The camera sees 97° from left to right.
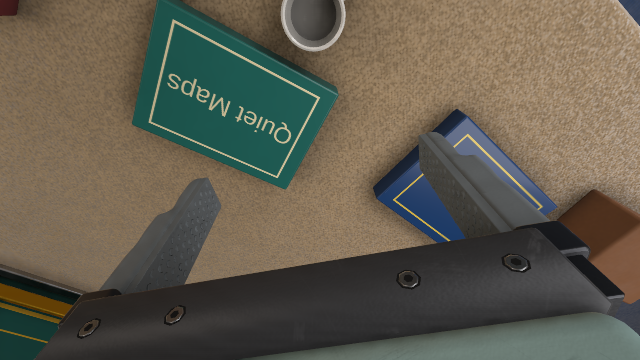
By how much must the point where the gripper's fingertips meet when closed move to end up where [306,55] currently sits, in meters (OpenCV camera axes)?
(-0.014, -0.156, 0.213)

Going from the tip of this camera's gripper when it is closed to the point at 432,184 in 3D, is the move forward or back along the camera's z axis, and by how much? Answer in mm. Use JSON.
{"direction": "back", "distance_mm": 21}

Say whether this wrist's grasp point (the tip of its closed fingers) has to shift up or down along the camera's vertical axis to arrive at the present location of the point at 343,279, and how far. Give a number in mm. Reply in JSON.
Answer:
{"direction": "down", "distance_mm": 25}

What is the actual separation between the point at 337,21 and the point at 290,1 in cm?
5.5

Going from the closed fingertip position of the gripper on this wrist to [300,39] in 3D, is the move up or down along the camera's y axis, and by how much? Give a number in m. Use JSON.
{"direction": "up", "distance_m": 0.157}

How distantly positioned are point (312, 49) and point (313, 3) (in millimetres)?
70

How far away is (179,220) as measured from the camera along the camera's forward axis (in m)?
0.121

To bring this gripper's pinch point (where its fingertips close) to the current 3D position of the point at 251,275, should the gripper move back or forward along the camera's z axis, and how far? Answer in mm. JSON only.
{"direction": "back", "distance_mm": 85}

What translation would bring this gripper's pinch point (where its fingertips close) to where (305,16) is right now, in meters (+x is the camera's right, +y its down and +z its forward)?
(-0.014, -0.190, 0.186)

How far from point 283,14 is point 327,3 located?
0.073 metres

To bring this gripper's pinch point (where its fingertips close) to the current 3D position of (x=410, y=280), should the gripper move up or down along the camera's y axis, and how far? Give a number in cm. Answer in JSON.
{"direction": "down", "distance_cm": 2.4}

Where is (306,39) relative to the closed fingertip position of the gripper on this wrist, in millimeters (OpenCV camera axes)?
(-13, -168, 197)

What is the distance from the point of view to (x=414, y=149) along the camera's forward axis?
0.429m

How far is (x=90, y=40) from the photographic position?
353 millimetres

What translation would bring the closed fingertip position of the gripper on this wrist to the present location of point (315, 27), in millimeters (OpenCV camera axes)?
(-2, -180, 192)

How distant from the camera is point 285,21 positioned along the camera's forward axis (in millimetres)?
293

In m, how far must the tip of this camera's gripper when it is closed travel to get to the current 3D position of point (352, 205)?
0.344

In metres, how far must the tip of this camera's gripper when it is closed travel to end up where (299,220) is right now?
0.360

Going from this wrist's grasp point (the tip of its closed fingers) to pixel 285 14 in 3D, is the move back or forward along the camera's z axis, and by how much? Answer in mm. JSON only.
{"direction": "forward", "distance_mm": 142}

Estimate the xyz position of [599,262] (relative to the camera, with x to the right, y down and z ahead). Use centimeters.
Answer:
(43.1, 12.7, 43.9)
